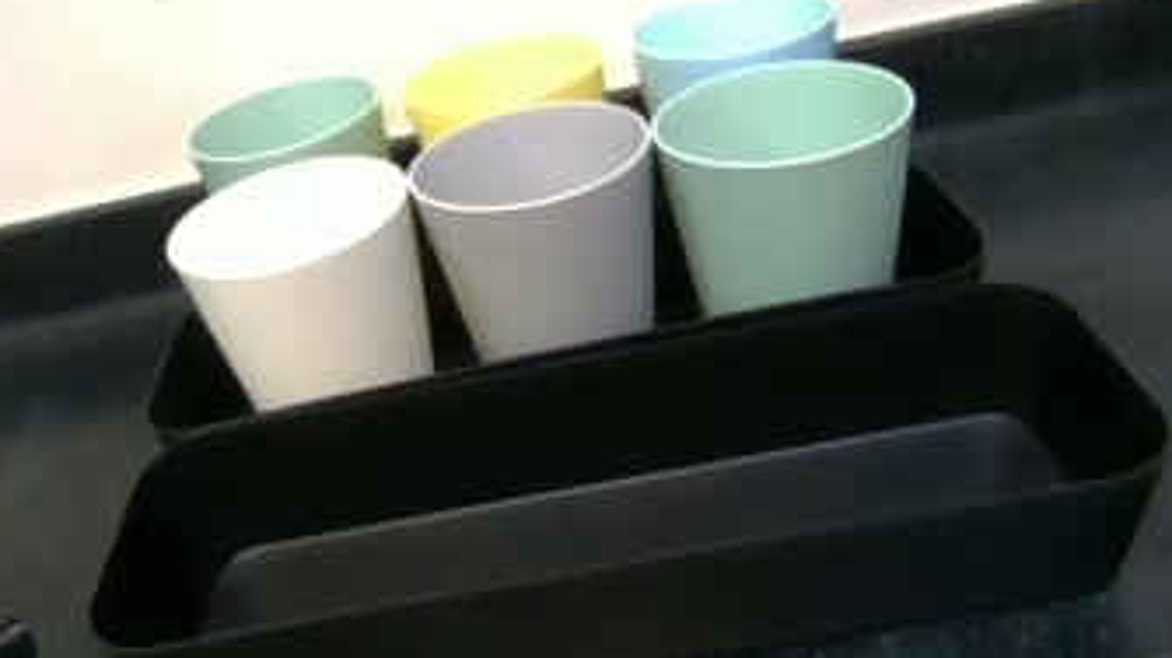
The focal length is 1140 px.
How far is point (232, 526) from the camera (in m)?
0.35
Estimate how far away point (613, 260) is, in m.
0.34
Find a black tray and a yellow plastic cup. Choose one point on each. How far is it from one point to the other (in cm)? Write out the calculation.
Black tray: at (970, 516), depth ≈ 25.8 cm
Yellow plastic cup: at (526, 71), depth ≈ 45.3 cm
Difference in the image plane ≈ 18.1 cm
Depth difference = 45.3 − 25.8 = 19.5 cm
Distance = √(difference in the image plane² + depth difference²) = √(18.1² + 19.5²) = 26.6 cm
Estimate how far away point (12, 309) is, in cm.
52.9
